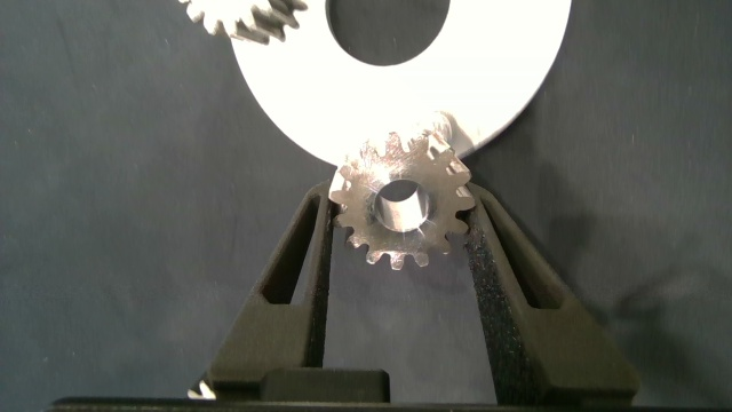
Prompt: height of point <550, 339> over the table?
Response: approximately 10.5 cm

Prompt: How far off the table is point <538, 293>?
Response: approximately 8.8 cm

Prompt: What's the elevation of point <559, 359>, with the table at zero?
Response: approximately 10.9 cm

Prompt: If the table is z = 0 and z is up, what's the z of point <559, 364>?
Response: approximately 11.0 cm

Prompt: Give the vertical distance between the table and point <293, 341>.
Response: approximately 11.4 cm

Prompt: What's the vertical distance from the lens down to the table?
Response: approximately 17.1 cm

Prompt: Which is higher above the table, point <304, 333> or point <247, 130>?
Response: point <304, 333>

